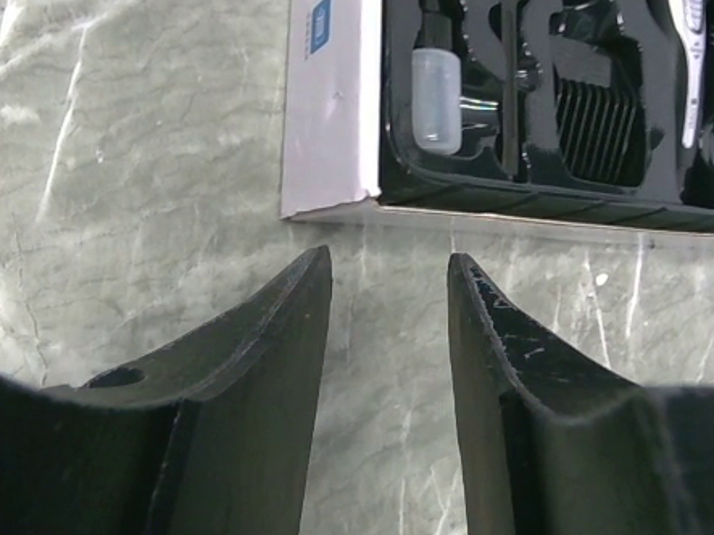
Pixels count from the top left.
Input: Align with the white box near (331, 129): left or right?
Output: left
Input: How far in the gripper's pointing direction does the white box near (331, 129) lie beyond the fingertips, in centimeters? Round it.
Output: 5
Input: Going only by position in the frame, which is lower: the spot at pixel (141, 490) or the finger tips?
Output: the spot at pixel (141, 490)
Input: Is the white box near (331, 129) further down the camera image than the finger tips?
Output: no
